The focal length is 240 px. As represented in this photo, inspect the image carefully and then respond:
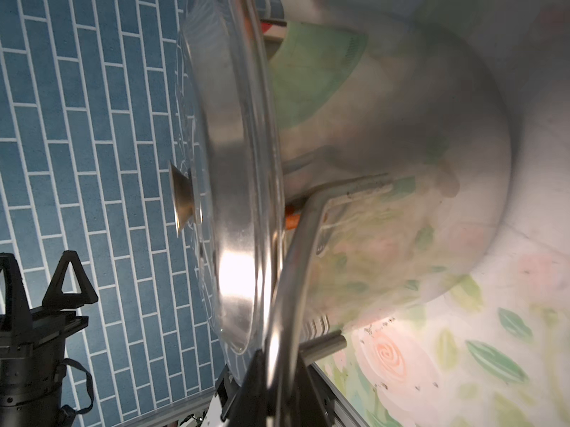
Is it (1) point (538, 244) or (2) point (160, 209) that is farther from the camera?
(2) point (160, 209)

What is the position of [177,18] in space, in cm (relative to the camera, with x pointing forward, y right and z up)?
(54.6, -24.7, 41.4)

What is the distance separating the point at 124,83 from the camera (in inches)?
20.29

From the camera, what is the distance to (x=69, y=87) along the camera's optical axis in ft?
1.553

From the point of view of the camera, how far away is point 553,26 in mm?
145

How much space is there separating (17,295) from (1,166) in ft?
1.325

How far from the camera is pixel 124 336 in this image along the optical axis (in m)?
0.577

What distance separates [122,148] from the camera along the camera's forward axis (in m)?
0.530

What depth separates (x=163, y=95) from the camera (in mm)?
553

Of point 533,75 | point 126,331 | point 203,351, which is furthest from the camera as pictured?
point 203,351

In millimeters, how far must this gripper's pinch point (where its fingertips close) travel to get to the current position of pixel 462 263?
159

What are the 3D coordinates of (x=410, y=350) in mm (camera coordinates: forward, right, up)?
(247, 126, -130)

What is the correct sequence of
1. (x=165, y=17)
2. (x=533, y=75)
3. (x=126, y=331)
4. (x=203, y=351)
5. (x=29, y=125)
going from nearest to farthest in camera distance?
(x=533, y=75) < (x=29, y=125) < (x=165, y=17) < (x=126, y=331) < (x=203, y=351)

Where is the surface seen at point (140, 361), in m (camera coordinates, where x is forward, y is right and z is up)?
(0.606, -0.388, -0.369)

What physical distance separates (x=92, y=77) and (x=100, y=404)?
0.738 m

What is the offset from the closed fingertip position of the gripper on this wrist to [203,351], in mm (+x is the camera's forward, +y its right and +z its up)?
(596, -239, -331)

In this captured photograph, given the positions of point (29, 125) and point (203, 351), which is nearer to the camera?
point (29, 125)

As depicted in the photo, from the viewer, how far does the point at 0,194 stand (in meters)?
0.446

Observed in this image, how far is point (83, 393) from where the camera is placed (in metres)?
0.545

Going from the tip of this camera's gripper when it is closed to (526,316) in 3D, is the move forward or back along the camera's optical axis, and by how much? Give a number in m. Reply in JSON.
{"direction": "forward", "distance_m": 0.074}

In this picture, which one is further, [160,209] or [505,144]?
[160,209]

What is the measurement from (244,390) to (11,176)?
0.673m

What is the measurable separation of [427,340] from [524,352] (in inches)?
2.78

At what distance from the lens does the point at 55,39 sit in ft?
1.488

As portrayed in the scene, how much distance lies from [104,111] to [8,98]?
159 mm

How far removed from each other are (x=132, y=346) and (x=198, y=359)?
188 mm

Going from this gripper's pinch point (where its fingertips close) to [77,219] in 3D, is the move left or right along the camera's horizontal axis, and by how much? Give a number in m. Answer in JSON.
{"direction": "left", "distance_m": 0.458}
